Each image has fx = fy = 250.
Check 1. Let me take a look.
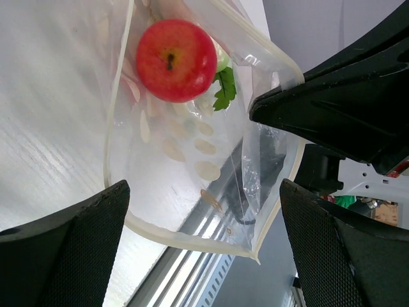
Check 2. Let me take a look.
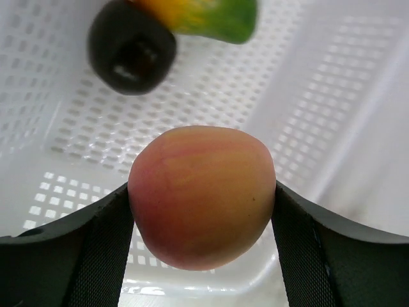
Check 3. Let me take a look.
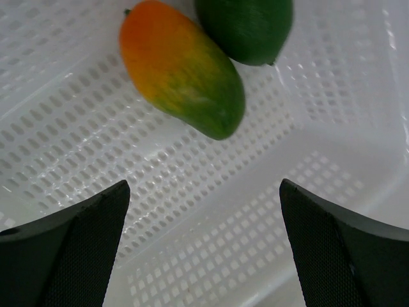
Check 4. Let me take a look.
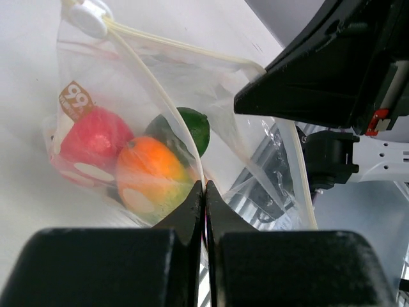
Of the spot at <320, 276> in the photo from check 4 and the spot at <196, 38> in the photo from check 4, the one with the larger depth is the spot at <196, 38> in the photo from check 4.
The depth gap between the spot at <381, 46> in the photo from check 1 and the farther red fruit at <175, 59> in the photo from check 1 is 104 mm.
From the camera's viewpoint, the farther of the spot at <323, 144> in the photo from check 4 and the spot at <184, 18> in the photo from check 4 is the spot at <184, 18> in the photo from check 4.
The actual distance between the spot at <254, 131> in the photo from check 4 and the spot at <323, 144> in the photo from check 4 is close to 139 mm.
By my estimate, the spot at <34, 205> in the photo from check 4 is 305 mm from the camera.
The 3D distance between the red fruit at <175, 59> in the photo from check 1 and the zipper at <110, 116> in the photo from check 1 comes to 83 mm.
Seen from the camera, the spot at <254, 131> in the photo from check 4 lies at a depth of 490 mm.
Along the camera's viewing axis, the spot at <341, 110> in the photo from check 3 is 233 mm out.
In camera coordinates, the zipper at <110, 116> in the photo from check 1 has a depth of 241 mm.
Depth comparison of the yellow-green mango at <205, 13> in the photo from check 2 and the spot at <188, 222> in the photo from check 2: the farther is the yellow-green mango at <205, 13> in the photo from check 2.
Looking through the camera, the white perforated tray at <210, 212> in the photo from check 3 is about 280 mm away.
